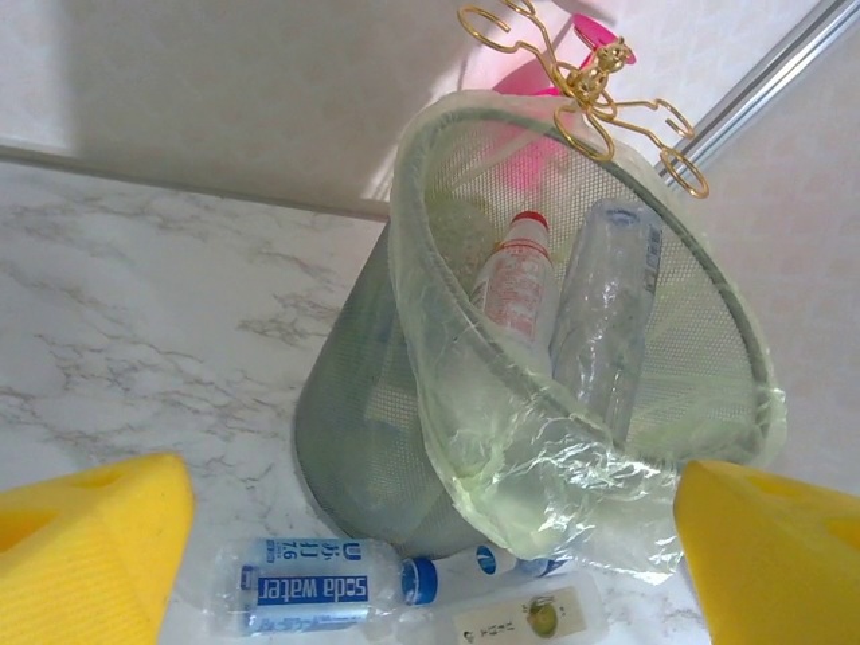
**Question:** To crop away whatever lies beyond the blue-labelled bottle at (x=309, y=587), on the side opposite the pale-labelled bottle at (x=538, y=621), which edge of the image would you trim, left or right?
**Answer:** left

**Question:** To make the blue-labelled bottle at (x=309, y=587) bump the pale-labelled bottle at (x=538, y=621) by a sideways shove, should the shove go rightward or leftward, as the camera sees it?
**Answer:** rightward

